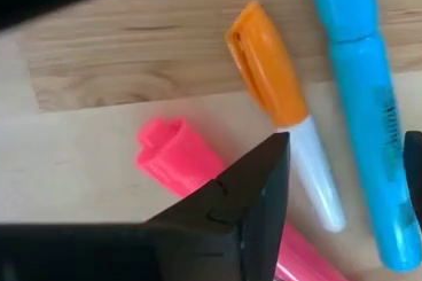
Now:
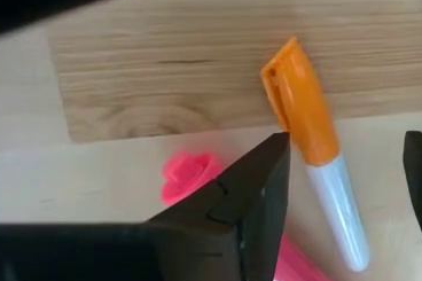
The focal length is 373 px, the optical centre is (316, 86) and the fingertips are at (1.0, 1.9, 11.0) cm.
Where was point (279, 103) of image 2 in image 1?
[246, 68]
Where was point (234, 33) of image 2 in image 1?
out of view
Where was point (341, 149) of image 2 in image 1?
[309, 112]
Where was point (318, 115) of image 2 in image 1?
[285, 80]
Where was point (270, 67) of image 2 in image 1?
[234, 31]
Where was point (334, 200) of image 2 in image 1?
[305, 162]
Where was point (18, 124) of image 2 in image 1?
out of view
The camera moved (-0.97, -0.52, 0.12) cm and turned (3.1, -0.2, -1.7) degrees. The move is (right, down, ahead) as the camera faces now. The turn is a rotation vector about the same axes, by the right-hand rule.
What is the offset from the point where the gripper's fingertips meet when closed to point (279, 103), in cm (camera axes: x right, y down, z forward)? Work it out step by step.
Match in image 1: (246, 68)
Lens distortion: small
Without the rotation = (246, 68) rotated by (-3.1, 0.2, 1.7) degrees = (248, 86)
Disparity in x = 248 - 279 = -31 px
Pixels from centre = 248 - 316 = -68 px
Depth = (focal length * move right - pixels from centre * move ahead) / disparity = (373 * (-0.97) - (-68) * 0.12) / (-31) = (-361.81 - (-8.16)) / (-31) = -353.65 / (-31) = 11.4 cm
Right of the camera = (x - centre x) * depth / focal length = (279 - 316) * 11.4 / 373 = -1.1 cm
Down from the camera = (y - centre y) * depth / focal length = (103 - 86) * 11.4 / 373 = 0.5 cm
From the fingertips = (right, down, depth) - fingertips = (-1.1, 0.5, 11.4) - (1.0, 1.9, 11.0) = (-2.1, -1.4, 0.4) cm
Would closing now pinch that exact spot? maybe
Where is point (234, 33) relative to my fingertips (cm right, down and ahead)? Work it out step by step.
Match in image 1: out of view, so can't triangulate
Depth by eye ≈ 10.6 cm
Right of the camera = (x - centre x) * depth / focal length = (234 - 316) * 10.6 / 373 = -2.3 cm
Down from the camera = (y - centre y) * depth / focal length = (33 - 86) * 10.6 / 373 = -1.5 cm
From the fingertips = (right, down, depth) - fingertips = (-2.3, -1.5, 10.6) - (1.0, 1.9, 11.0) = (-3.3, -3.4, -0.4) cm
Would closing now pinch that exact spot? no
